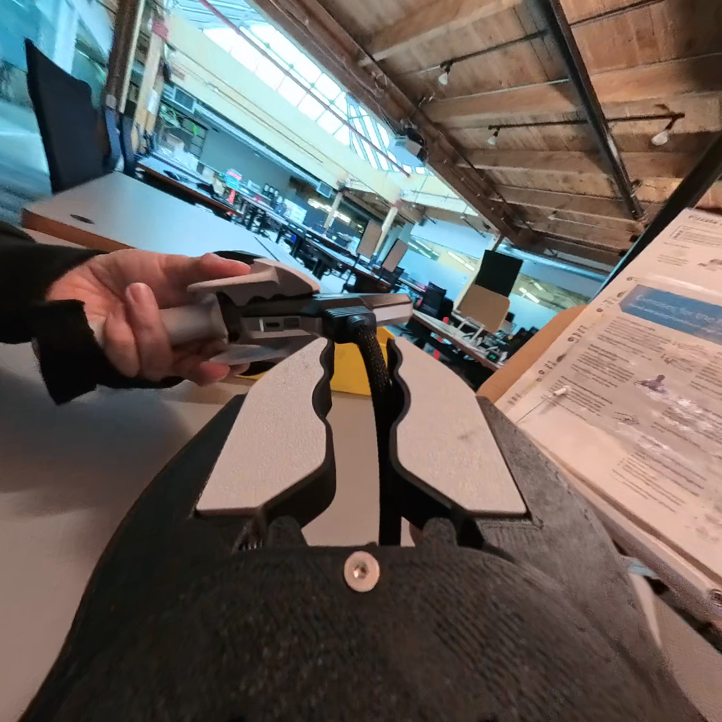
Input: which of the switch located at column 282, row 324 and the spot at pixel column 472, row 77 does the camera see from farther away
Output: The spot at pixel column 472, row 77.
Input: how far away is the spot at pixel column 414, row 402 from the camera in this shot
Roughly is fine.
Output: 9 cm.
Input: Is the spot at pixel column 237, row 461 set back farther from the camera than the spot at pixel column 695, row 293? (yes/no)
Output: No.
Input: How far is the spot at pixel column 641, row 30 from me, looking through this camera? Roughly is fine.
Output: 244 cm.
